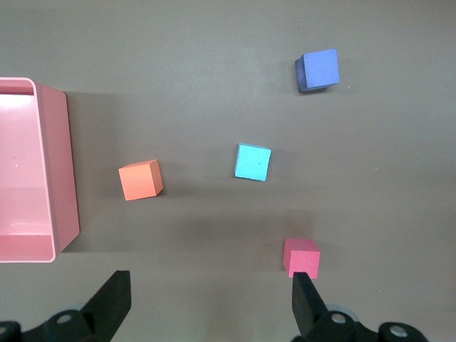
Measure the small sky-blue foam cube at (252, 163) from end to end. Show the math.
Actual size ≈ 6.2 cm
Edge pixels: (250, 178), (255, 145)
Size in pixels = √((255 − 250)² + (178 − 145)²) = 33 px
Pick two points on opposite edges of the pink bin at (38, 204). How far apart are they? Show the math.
Actual size ≈ 31.4 cm
Edge pixels: (39, 84), (39, 261)
Size in pixels = 261 − 84 = 177 px
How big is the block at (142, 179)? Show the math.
Actual size ≈ 7.4 cm
Edge pixels: (122, 184), (160, 176)
Size in pixels = √((160 − 122)² + (184 − 176)²) = 39 px
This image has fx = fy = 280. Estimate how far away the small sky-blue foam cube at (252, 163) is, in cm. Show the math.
Depth = focal length × actual size / size in pixels = 280 × 6.2 / 33 = 52.6 cm
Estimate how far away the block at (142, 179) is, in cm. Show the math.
Depth = focal length × actual size / size in pixels = 280 × 7.4 / 39 = 53.1 cm
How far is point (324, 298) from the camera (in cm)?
62.8
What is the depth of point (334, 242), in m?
0.60
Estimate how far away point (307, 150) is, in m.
0.57
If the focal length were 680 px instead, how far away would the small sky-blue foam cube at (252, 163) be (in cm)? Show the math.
Depth = focal length × actual size / size in pixels = 680 × 6.2 / 33 = 127.8 cm
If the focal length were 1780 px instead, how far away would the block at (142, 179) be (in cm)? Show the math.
Depth = focal length × actual size / size in pixels = 1780 × 7.4 / 39 = 337.7 cm
